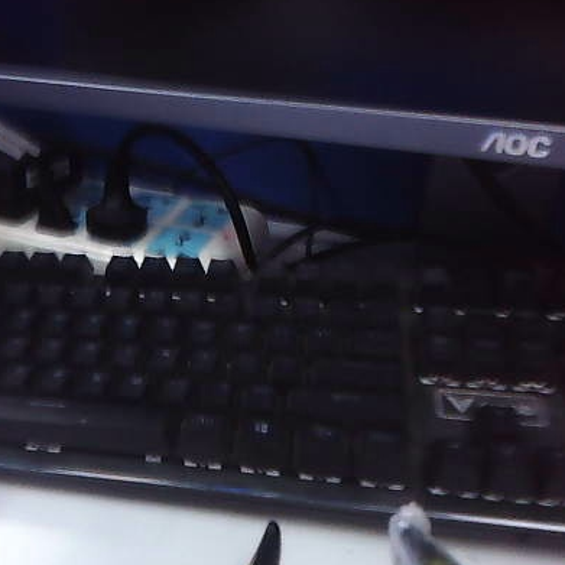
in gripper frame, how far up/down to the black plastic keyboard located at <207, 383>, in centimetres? Down by 10.4 cm
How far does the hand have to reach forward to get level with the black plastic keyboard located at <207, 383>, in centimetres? Approx. 15.4 cm
